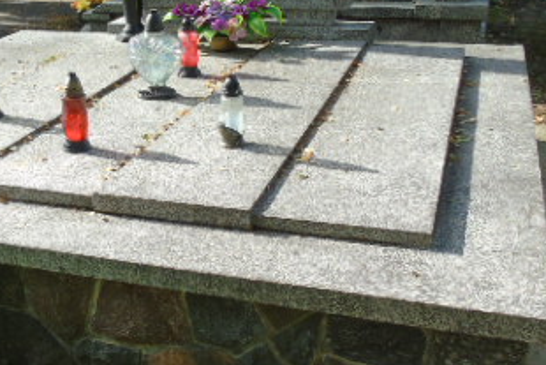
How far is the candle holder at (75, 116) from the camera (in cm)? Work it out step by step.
Opposite edges: (73, 71), (77, 151)
True span ≈ 28.9 cm
Apparent span = √((77 - 73)² + (151 - 71)²) = 80 px
Focal length ≈ 810 px
Distance from the camera = focal length × true span / apparent span = 810 × 28.9 / 80 = 292.6 cm
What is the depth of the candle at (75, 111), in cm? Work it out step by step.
Opposite edges: (73, 71), (77, 151)
True span ≈ 28.9 cm
Apparent span = √((77 - 73)² + (151 - 71)²) = 80 px
Distance from the camera = focal length × true span / apparent span = 810 × 28.9 / 80 = 292.6 cm
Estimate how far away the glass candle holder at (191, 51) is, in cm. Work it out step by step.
Opposite edges: (188, 18), (191, 78)
True span ≈ 28.5 cm
Apparent span = √((191 - 188)² + (78 - 18)²) = 60 px
Distance from the camera = focal length × true span / apparent span = 810 × 28.5 / 60 = 384.8 cm
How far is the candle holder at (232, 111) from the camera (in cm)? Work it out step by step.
Opposite edges: (232, 73), (231, 148)
True span ≈ 27.6 cm
Apparent span = √((232 - 231)² + (148 - 73)²) = 75 px
Distance from the camera = focal length × true span / apparent span = 810 × 27.6 / 75 = 298.1 cm
